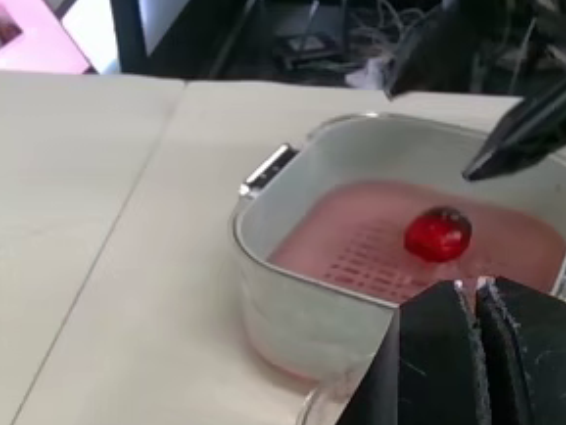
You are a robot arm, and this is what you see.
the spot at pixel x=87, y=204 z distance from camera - 50 cm
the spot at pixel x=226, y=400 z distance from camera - 35 cm
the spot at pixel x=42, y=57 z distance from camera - 105 cm
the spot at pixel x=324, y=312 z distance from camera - 31 cm
